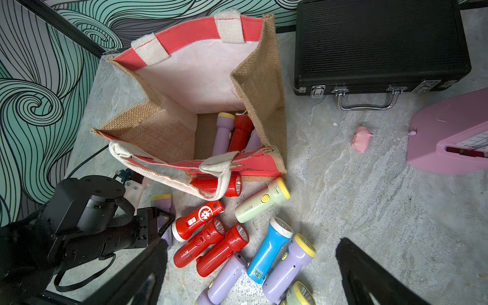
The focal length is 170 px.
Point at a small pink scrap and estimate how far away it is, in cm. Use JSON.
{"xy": [361, 138], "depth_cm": 34.6}
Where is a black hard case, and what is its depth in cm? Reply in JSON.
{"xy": [370, 45], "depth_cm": 35.1}
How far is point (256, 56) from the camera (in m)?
0.206
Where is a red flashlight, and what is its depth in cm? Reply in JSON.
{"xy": [232, 244], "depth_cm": 34.8}
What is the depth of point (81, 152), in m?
0.541
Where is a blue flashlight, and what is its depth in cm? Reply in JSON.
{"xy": [280, 232], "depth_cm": 32.5}
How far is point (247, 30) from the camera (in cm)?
22.4
